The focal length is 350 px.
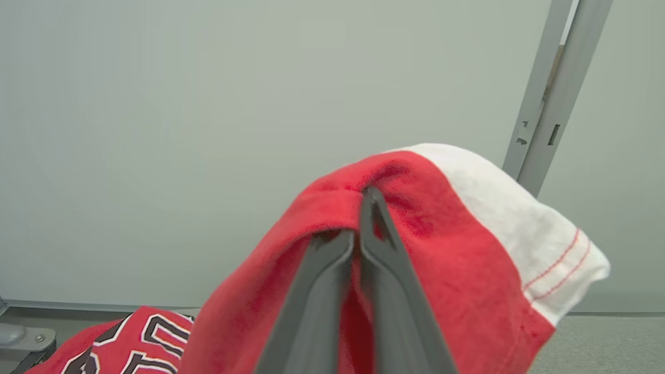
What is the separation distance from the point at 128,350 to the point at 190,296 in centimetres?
46.4

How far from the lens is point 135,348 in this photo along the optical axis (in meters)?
0.277

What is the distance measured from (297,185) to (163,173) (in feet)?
0.724

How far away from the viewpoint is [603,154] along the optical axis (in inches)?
20.33

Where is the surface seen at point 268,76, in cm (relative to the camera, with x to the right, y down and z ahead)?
(-8.9, -15.5, 48.1)

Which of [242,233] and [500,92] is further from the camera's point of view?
[242,233]

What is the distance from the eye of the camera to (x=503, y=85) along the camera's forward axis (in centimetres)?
47.0

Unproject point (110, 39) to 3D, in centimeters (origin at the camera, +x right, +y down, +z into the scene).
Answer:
(-30.3, -20.1, 46.6)

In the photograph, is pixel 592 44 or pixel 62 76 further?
pixel 62 76

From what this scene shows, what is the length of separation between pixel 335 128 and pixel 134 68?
0.973ft

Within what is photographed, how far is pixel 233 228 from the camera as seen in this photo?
61.9 centimetres

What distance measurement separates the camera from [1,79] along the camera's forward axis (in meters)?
0.501

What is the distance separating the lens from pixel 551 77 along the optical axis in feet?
1.523

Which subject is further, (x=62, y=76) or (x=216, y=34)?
(x=62, y=76)

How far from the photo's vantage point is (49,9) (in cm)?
44.9

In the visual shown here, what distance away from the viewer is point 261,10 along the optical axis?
0.438 meters

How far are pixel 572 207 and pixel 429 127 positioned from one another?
0.302 meters
